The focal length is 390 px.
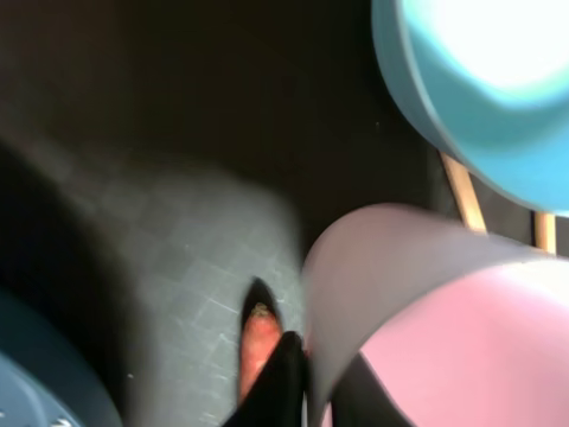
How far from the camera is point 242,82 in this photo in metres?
0.131

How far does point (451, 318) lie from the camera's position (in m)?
0.129

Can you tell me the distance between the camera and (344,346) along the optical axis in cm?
7.7

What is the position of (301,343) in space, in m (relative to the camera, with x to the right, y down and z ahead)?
(0.004, 0.032, 0.094)

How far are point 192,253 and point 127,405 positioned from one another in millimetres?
70

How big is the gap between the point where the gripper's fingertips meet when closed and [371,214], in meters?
0.065

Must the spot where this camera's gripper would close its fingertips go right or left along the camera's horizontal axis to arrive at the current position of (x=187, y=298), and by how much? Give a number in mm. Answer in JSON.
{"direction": "left", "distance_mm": 43}

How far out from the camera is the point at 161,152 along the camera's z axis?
0.440 feet

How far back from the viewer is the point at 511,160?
0.380ft

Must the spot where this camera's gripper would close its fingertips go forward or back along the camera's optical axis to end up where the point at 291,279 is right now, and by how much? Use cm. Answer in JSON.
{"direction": "forward", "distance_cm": 5.8}

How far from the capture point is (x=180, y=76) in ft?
0.422

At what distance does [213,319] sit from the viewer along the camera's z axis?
15.3 centimetres

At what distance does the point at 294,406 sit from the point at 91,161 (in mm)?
106

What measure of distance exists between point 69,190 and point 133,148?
1.00 inches

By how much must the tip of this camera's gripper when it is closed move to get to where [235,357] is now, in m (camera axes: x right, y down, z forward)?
(-0.027, 0.025, 0.064)

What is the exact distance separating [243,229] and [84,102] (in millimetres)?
66

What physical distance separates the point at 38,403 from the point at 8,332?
64mm

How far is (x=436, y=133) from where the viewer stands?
0.091 m

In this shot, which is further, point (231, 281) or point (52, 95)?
point (231, 281)

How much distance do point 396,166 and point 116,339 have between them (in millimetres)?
125

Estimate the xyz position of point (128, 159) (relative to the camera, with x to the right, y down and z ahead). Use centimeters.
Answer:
(-5.2, -1.8, 13.4)

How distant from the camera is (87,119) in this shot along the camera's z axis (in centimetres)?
12.9

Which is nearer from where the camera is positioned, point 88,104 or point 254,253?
point 88,104

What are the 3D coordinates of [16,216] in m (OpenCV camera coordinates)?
(-0.088, 0.001, 0.134)
